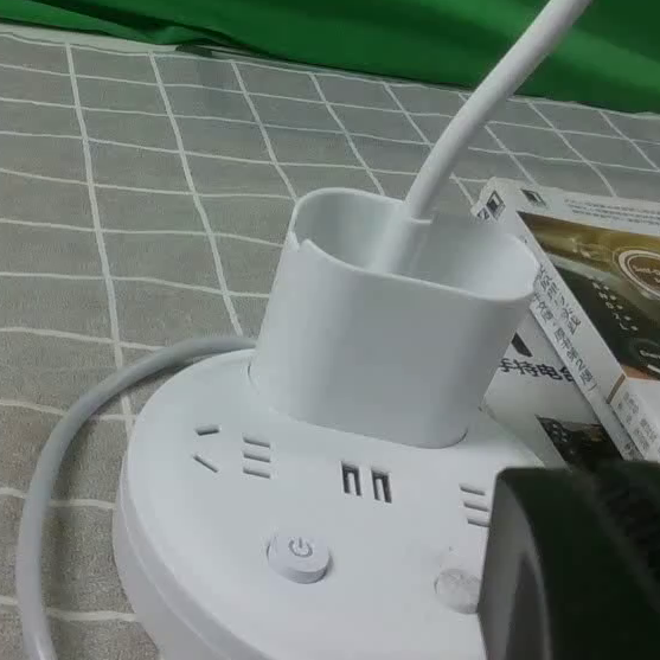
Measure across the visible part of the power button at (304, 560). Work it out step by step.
True size ≈ 1.6 cm
Opposite edges: (266, 553), (330, 565)
Size in pixels = √((330 - 266)² + (565 - 553)²) = 65 px
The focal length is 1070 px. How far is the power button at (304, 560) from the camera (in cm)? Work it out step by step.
Depth = focal length × true size / size in pixels = 1070 × 1.6 / 65 = 26.3 cm
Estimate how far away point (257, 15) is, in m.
0.65
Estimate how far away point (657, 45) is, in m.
0.68
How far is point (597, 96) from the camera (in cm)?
68.3
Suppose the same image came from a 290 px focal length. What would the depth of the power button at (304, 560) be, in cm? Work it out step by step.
Depth = focal length × true size / size in pixels = 290 × 1.6 / 65 = 7.1 cm
